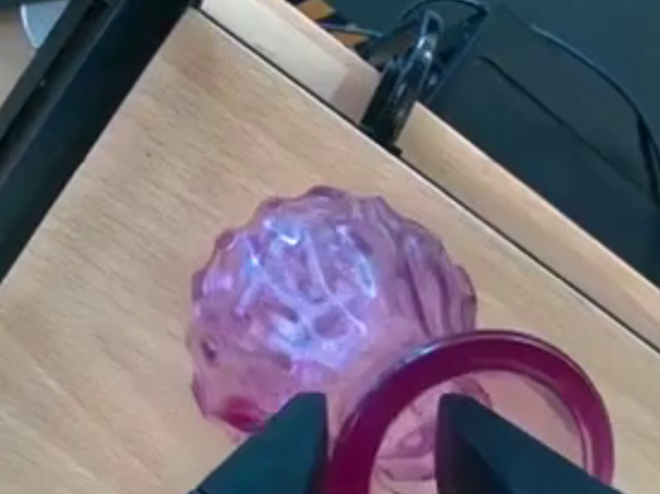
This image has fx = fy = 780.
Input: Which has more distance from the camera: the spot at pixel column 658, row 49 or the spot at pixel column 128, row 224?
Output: The spot at pixel column 658, row 49.
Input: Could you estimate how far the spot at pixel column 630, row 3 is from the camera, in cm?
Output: Estimated at 123.0 cm.
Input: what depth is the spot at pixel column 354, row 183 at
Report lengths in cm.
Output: Approximately 20.0 cm.
